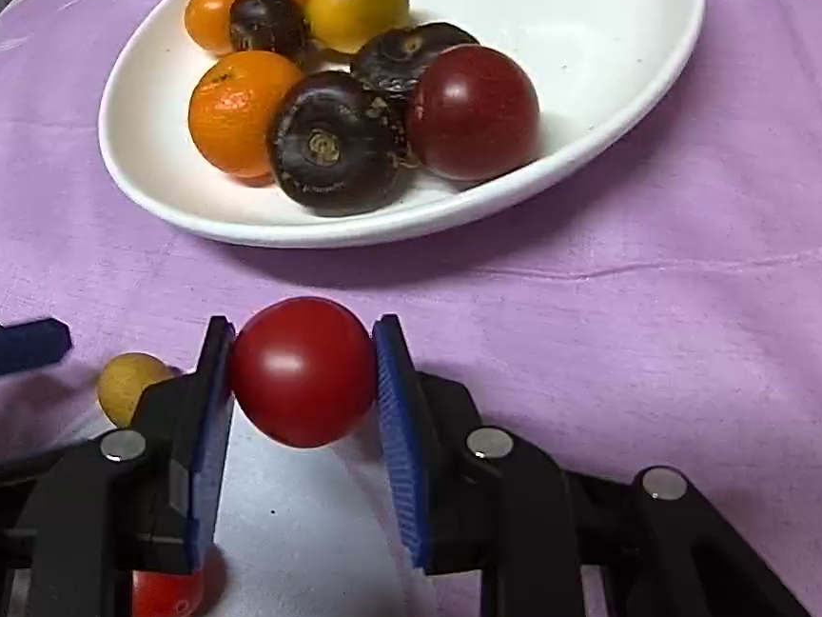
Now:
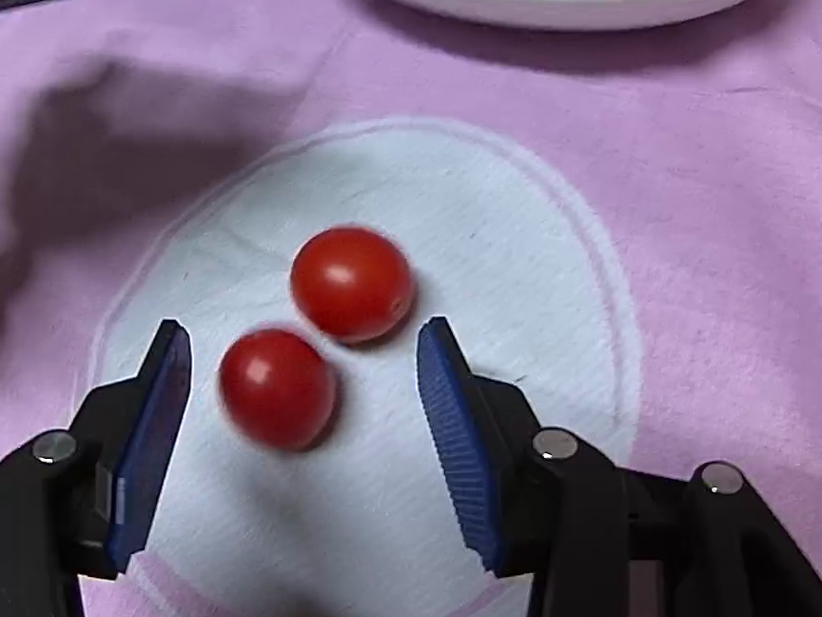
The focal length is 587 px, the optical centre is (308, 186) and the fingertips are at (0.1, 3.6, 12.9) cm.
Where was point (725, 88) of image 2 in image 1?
[587, 272]
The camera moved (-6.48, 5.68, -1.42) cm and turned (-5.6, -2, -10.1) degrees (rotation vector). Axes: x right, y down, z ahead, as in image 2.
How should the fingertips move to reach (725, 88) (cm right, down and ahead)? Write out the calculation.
Match in image 1: (587, 272)
Lens distortion: too large to triangulate
Depth by eye ≈ 16.1 cm
Right of the camera ≈ 14.2 cm
Down from the camera ≈ -3.3 cm
From the fingertips = (right, down, depth) − fingertips = (14.2, -3.3, 16.1) − (0.1, 3.6, 12.9) = (14.1, -6.9, 3.2) cm
Would closing now pinch that exact spot? no
